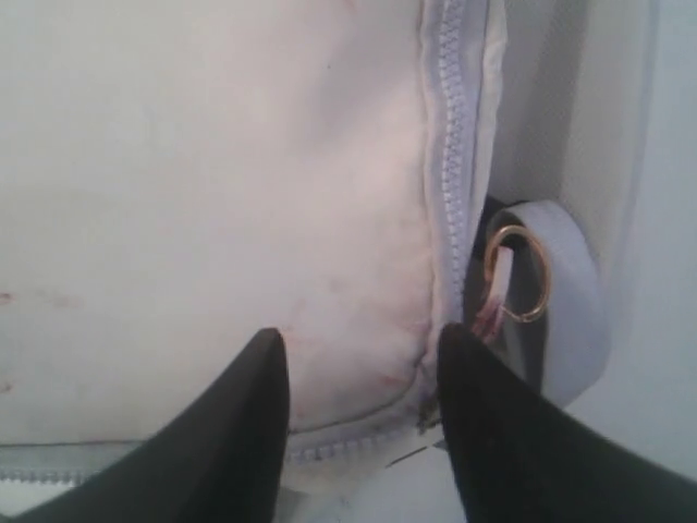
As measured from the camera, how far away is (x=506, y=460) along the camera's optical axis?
0.07 meters

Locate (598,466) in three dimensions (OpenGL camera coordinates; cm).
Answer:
(3.0, -2.8, -6.6)

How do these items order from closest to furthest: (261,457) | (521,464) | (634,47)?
(521,464)
(261,457)
(634,47)

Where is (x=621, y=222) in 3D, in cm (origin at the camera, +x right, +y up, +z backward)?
(11.3, 0.6, -22.4)

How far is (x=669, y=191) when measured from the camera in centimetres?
22.2

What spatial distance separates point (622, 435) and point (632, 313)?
0.05m

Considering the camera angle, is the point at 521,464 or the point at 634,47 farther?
the point at 634,47

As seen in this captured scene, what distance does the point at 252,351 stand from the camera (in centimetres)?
10.5

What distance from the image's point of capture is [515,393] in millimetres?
87

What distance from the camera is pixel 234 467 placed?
77 millimetres

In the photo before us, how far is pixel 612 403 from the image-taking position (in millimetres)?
226

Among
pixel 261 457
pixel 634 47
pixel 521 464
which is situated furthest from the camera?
pixel 634 47

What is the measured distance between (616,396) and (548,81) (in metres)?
0.13

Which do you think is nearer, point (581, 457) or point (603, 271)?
point (581, 457)

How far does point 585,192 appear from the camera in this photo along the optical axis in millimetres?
225

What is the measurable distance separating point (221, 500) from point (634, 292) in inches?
8.09

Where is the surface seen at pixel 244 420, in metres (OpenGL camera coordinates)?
(-0.016, -0.029, -0.085)

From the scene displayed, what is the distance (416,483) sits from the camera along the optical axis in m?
0.24

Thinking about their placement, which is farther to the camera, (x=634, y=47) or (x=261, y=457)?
(x=634, y=47)

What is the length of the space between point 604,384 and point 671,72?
0.13 metres

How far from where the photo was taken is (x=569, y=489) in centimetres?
6.1

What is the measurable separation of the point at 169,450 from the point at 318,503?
0.19 metres

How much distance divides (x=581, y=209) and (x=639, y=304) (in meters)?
0.05
